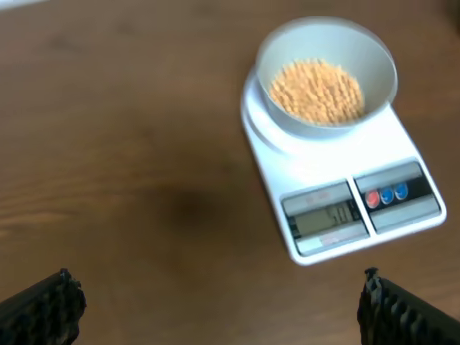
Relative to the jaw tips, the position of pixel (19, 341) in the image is lower.
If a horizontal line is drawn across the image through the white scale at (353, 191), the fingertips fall below it.
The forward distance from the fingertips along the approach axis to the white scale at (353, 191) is 20 cm.
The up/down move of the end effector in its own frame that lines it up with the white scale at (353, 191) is 7 cm down.
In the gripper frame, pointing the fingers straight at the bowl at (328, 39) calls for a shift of 10 cm right and 6 cm up.
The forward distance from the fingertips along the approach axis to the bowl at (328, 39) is 28 cm.
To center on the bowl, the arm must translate right.
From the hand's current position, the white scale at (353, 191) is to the right.
